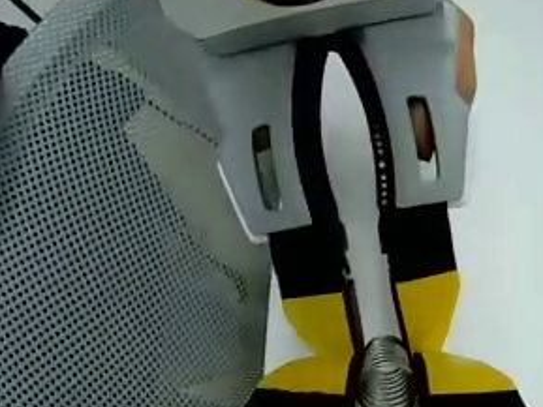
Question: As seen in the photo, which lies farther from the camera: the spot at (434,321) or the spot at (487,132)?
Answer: Farther: the spot at (487,132)

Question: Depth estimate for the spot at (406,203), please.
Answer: Roughly 11.4 cm.

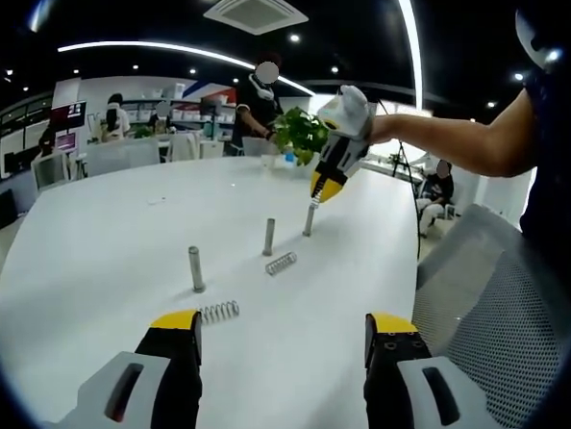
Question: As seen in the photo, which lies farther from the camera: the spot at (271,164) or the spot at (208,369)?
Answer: Farther: the spot at (271,164)

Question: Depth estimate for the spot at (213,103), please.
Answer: Roughly 372.2 cm.

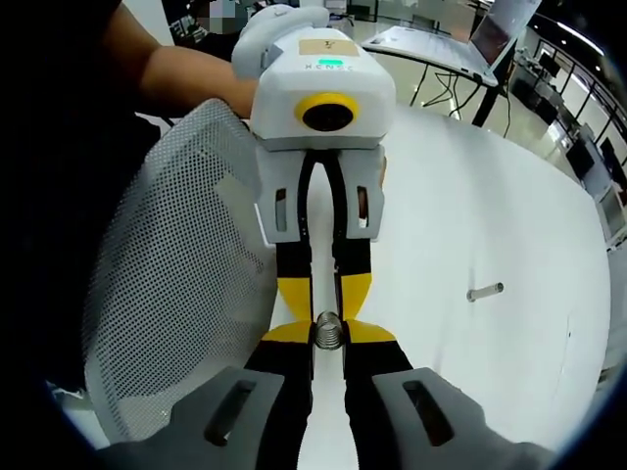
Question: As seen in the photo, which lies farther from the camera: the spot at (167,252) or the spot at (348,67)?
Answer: Farther: the spot at (167,252)

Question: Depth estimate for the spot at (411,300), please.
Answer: Roughly 21.3 cm.

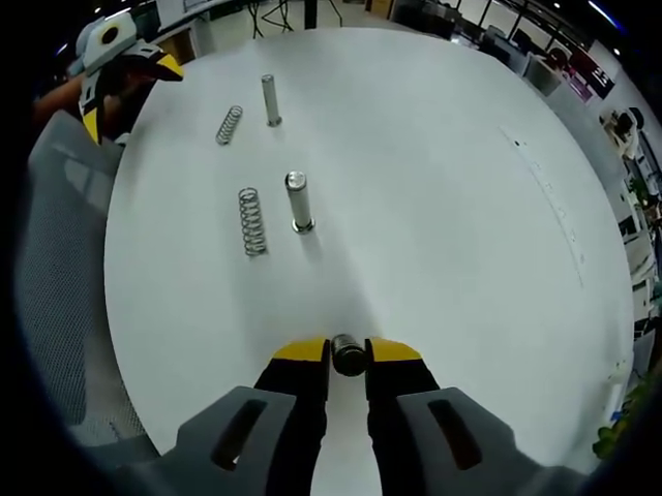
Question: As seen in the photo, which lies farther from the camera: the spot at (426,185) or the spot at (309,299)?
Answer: Farther: the spot at (426,185)

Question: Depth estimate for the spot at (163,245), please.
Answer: Roughly 14.6 cm.

